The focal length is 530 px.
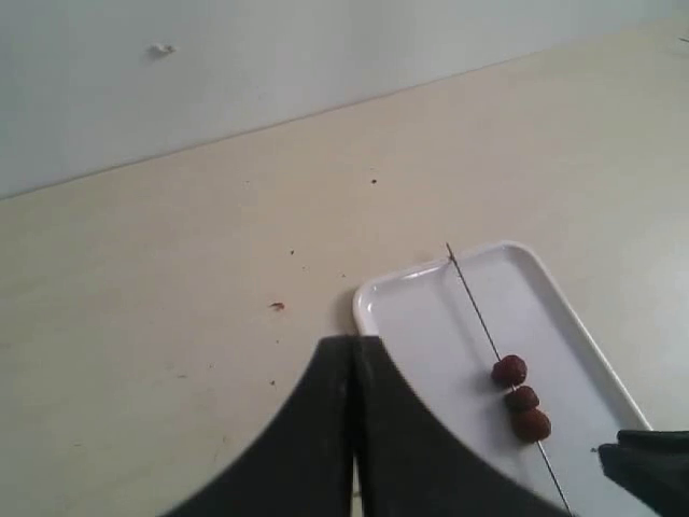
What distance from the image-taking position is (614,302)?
512 mm

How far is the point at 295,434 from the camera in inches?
3.07

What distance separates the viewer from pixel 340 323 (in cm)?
46.3

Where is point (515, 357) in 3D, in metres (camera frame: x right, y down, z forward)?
(0.144, 0.103, 0.446)

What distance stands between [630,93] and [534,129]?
164mm

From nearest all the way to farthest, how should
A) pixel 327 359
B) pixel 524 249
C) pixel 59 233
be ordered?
1. pixel 327 359
2. pixel 59 233
3. pixel 524 249

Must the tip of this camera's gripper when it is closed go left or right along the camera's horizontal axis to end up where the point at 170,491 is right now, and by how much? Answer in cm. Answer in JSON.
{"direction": "left", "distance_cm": 12.3}

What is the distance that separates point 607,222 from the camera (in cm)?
56.4

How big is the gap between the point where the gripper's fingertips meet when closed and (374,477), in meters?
0.053

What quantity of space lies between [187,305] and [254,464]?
1.328 ft

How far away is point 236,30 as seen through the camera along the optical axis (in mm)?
459

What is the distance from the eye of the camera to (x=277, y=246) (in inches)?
19.61

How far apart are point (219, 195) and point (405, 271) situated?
0.644 feet

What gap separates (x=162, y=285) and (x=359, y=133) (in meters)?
0.268

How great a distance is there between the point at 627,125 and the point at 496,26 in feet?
0.663

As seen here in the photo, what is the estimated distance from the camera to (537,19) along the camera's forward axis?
644mm

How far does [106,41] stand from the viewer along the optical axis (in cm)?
41.3

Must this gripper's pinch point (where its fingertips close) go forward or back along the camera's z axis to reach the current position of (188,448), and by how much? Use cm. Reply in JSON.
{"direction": "forward", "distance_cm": 27.5}

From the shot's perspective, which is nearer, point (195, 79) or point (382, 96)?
point (195, 79)

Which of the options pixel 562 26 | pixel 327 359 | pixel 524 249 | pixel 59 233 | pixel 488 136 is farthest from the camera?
pixel 562 26

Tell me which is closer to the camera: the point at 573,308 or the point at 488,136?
the point at 573,308

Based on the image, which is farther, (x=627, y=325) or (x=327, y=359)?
(x=627, y=325)

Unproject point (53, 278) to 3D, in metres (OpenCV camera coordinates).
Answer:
(-0.245, 0.037, 0.454)

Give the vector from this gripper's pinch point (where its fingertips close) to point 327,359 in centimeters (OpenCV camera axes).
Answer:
(-0.5, -0.8, -1.7)

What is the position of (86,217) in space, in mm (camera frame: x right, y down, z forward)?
(-235, -16, 490)

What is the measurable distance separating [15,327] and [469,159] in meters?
0.461

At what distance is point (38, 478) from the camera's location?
0.372m
